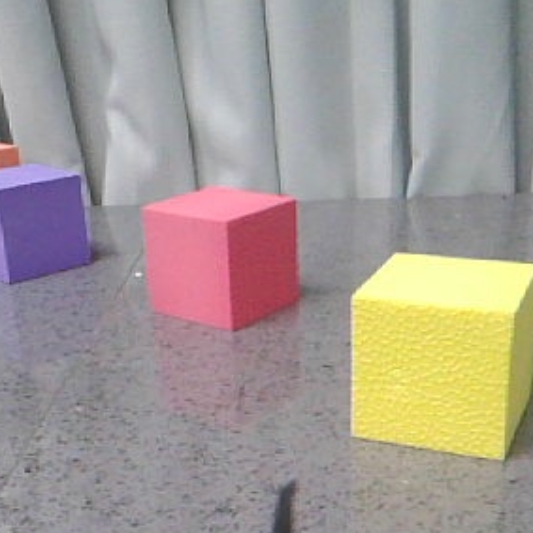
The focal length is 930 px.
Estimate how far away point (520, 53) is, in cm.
72.2
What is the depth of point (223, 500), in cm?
33.0
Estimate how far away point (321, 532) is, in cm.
30.8
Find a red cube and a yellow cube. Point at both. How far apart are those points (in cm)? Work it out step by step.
Red cube: at (221, 253), depth ≈ 47.3 cm
Yellow cube: at (443, 324), depth ≈ 33.5 cm
Gap across the image ≈ 9.3 cm
Depth gap = 47.3 - 33.5 = 13.8 cm
Distance = sqrt(gap across the image^2 + depth gap^2) = sqrt(9.3^2 + 13.8^2) = 16.6 cm
